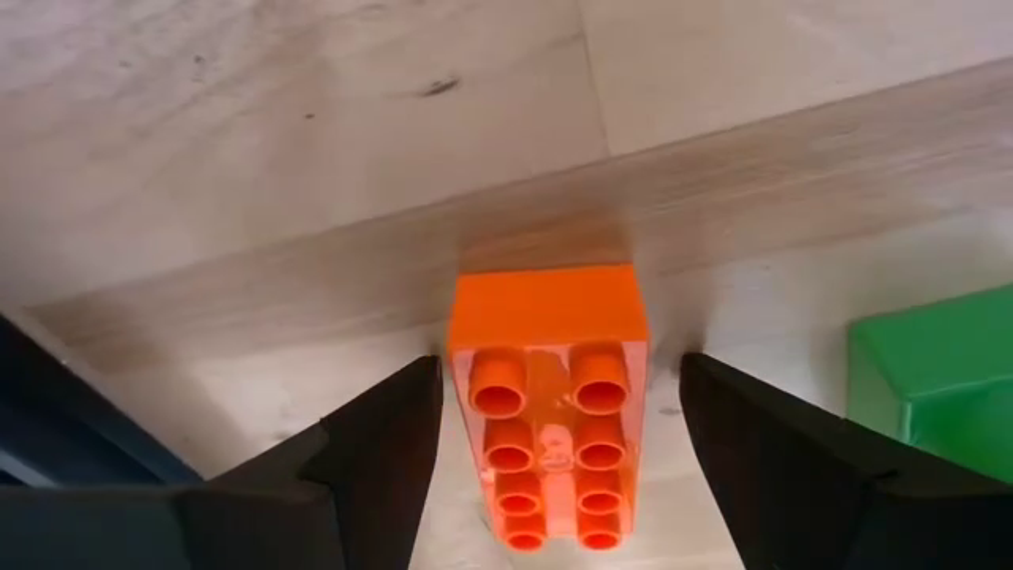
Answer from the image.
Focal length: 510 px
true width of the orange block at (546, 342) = 30 mm
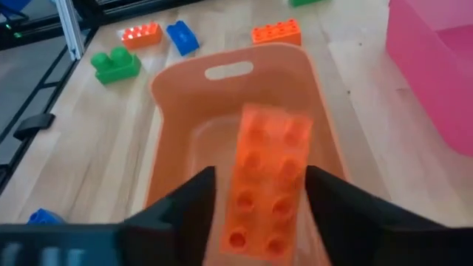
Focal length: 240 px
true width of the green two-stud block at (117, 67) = 43 mm
